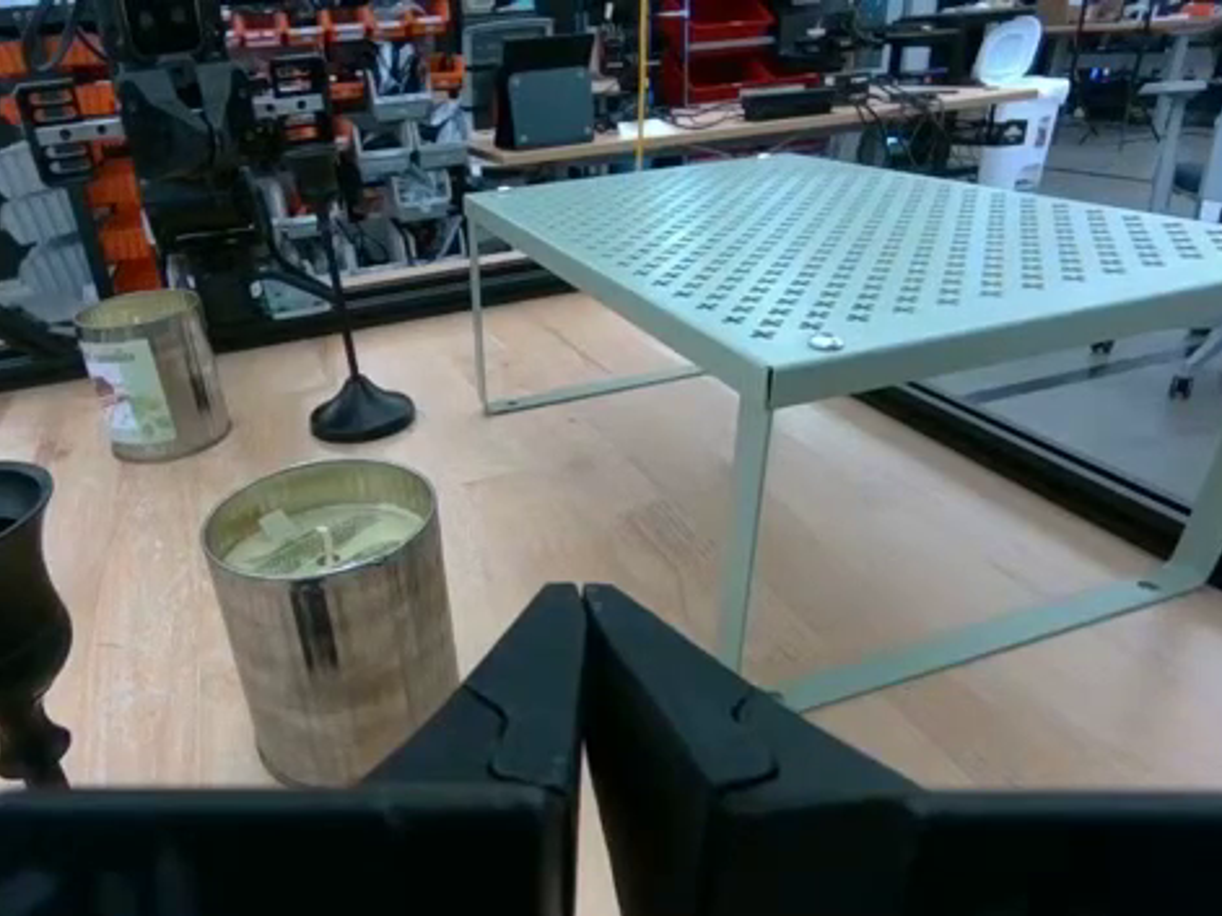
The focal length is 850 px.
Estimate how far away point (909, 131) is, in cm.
263.0
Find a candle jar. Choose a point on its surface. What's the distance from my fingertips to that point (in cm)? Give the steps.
Where the fingertips would meet: pixel (572, 617), depth ~ 10.9 cm
Candle jar: pixel (323, 535), depth ~ 28.9 cm
Forward = object depth - fingertip depth = 28.9 - 10.9 = 18.0 cm
Right of the fingertips ~ -6.8 cm
Down from the fingertips ~ 0.3 cm
Straight-line distance = sqrt(forward**2 + right**2 + down**2) = sqrt(18.0**2 + (-6.8)**2 + 0.3**2) = 19.2 cm
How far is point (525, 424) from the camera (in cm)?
51.7
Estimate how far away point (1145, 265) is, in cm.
26.7
